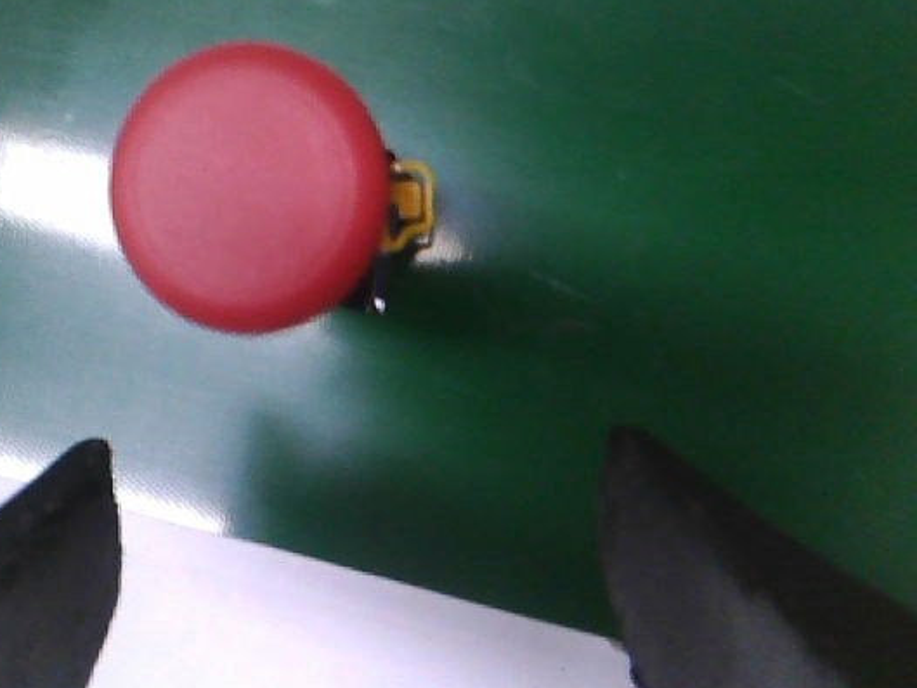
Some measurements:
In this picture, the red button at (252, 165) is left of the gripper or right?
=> left
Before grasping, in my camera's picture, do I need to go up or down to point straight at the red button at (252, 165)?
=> up
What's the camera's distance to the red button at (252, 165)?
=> 0.087 m
